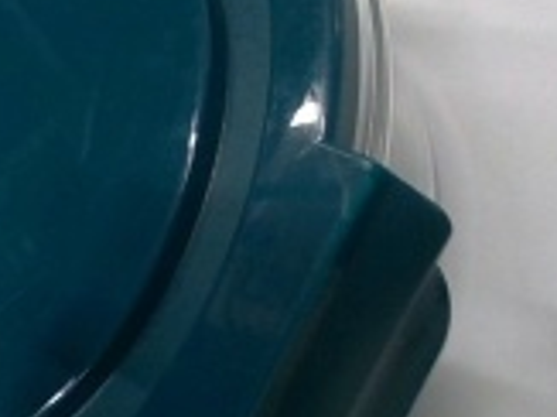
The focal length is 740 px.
### What's the depth of the lid at column 22, row 155 in this frame? Write numbers in words.
Five inches

### Work out how far the spot at column 285, row 15 is from the camera's viewpoint. Write numbers in words.
Four inches

### Is the spot at column 538, row 29 farther from the camera than the spot at column 319, row 162, or is it the other way around?
The spot at column 538, row 29

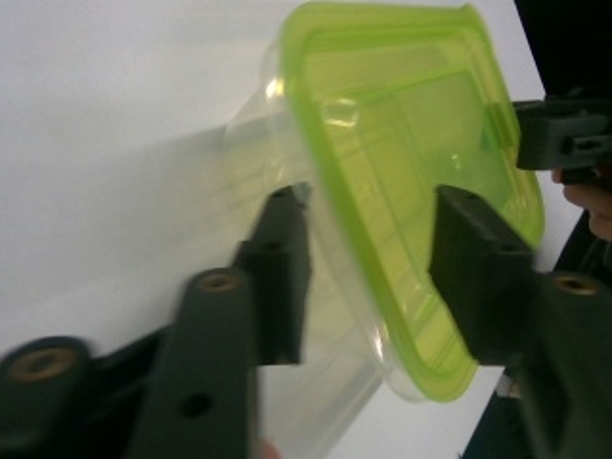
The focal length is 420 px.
### What's the depth of the spot at column 127, row 109 in this frame? Write numbers in words.
Five inches

### Work out how far the spot at column 270, row 217 is from the camera's viewpoint. Write numbers in words.
Four inches

### Is the spot at column 251, row 155 farther from the camera than the spot at column 278, row 345, or is it the other way around?
The spot at column 251, row 155

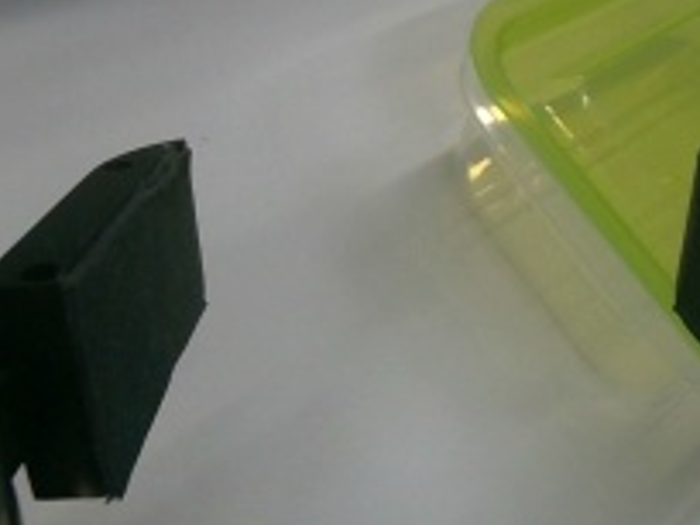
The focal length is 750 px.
### What's the depth of the spot at column 516, row 502 in this frame? Write numbers in words.
Seven inches

### Work out how far the spot at column 650, row 1 is from the camera's viewpoint. Write numbers in words.
Eight inches

### Is the spot at column 475, row 80 farther from the camera than the spot at column 108, row 485, or is it the other way around?
The spot at column 475, row 80

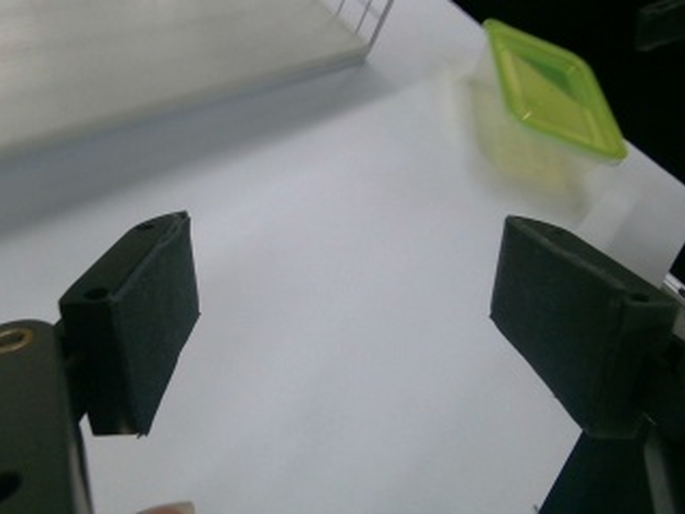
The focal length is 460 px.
### What's the depth of the spot at column 546, row 343 in this frame? Write numbers in words.
Four inches

### Work out how far the bench at column 343, row 270 is from the camera's viewpoint. Write numbers in words.
Eleven inches

### Is the spot at column 435, row 133 farther from the camera than the spot at column 262, row 371, or is it the other way around?
The spot at column 435, row 133

